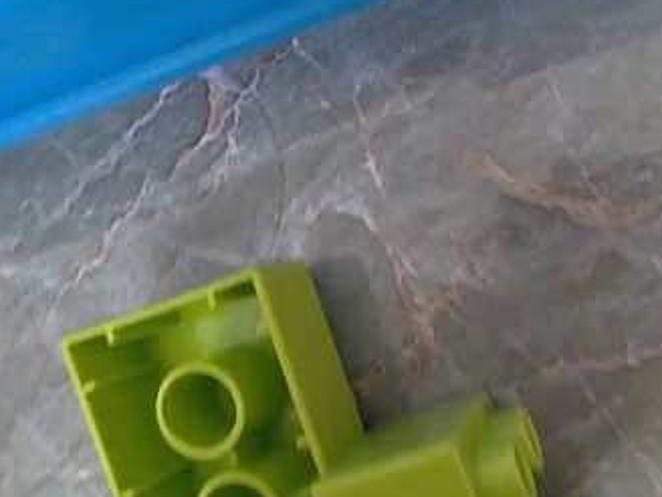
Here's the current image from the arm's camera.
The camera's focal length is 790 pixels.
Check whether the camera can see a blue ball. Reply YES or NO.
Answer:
NO.
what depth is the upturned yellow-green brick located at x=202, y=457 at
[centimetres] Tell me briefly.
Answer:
The distance between the lens and the upturned yellow-green brick located at x=202, y=457 is 11.1 centimeters.
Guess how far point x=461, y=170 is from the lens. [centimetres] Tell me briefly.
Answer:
The estimated depth of point x=461, y=170 from the camera is 12.0 centimeters.
